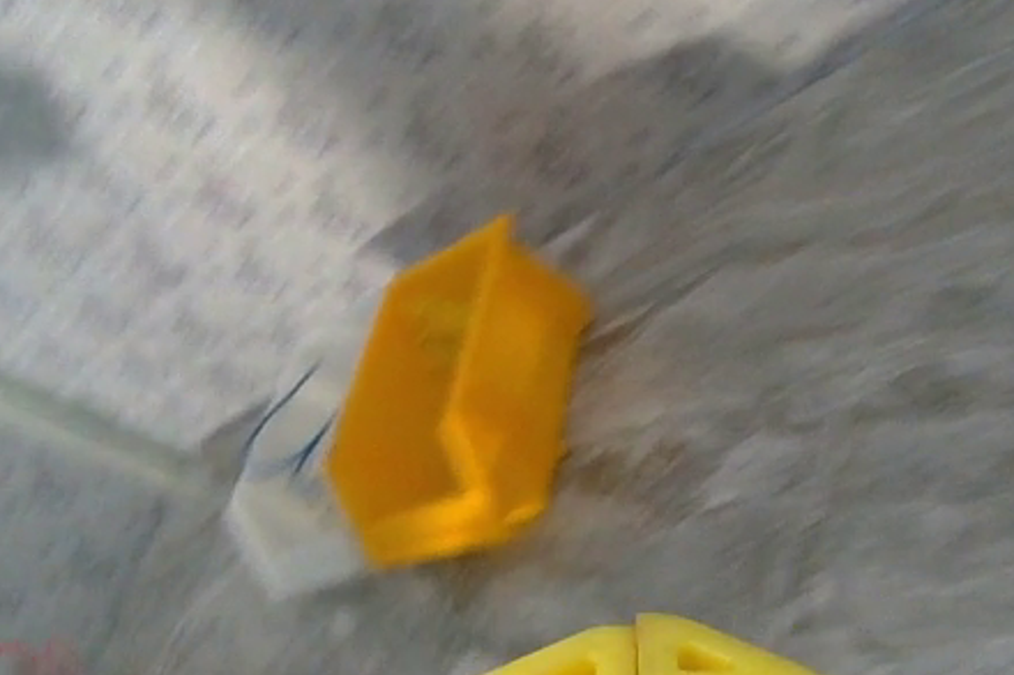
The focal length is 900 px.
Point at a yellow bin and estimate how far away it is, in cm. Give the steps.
Location: (501, 337)
Opposite edges: (411, 564), (513, 224)
Span in pixels = sqrt((513 - 411)**2 + (564 - 224)**2) = 355 px
True span ~ 19.9 cm
Distance from the camera = focal length * true span / span in pixels = 900 * 19.9 / 355 = 50.5 cm
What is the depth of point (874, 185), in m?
0.434
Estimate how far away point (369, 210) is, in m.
0.672
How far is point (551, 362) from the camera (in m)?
0.518
